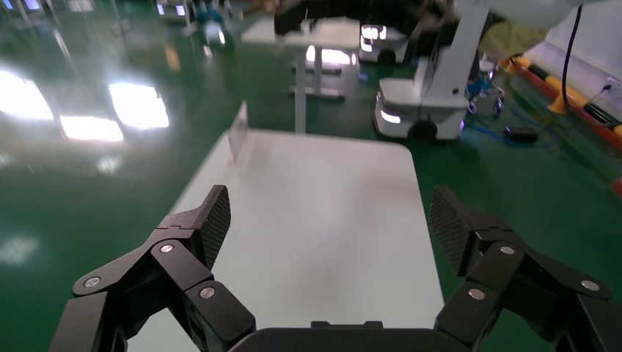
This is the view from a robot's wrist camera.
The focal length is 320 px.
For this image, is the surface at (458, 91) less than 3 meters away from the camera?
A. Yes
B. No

A

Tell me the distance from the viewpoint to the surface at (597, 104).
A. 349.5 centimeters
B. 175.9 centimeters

B

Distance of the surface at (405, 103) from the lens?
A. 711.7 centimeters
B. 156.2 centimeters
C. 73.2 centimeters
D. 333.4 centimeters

B

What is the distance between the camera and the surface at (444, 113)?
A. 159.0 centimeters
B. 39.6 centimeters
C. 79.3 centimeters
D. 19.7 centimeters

A

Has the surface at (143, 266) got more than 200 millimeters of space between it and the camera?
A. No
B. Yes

A

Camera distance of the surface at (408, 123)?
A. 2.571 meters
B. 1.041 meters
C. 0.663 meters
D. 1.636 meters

D

